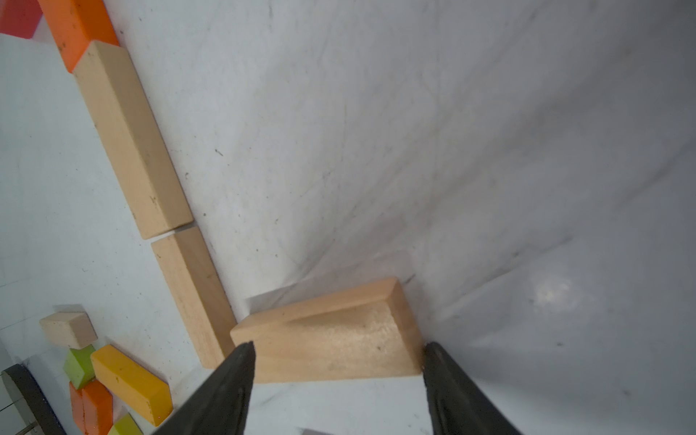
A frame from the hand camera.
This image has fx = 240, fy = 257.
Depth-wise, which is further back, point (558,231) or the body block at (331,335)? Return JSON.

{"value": "body block at (331,335)"}

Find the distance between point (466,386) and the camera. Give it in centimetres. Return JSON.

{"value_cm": 7.1}

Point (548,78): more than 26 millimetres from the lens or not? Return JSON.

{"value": true}

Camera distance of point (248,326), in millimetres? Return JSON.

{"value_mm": 116}

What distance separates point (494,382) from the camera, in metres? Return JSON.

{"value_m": 0.086}

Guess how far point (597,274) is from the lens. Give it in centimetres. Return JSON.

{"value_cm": 6.7}

